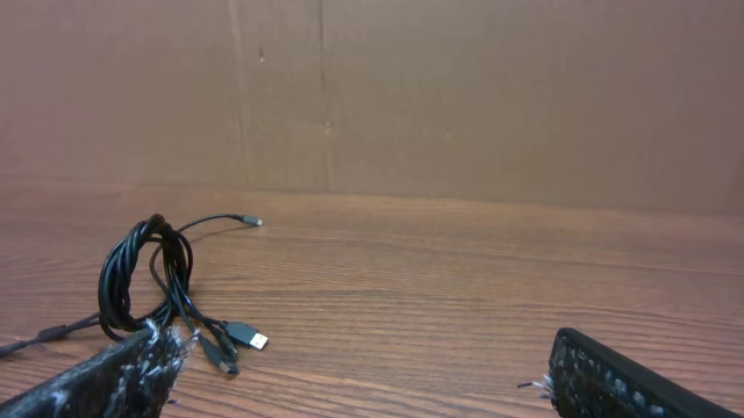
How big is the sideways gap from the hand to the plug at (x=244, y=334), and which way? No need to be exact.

left: 0.11 meters

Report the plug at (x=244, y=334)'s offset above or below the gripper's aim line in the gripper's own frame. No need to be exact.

down: 0.18 meters

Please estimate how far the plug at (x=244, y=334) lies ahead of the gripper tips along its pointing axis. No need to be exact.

around 0.19 meters

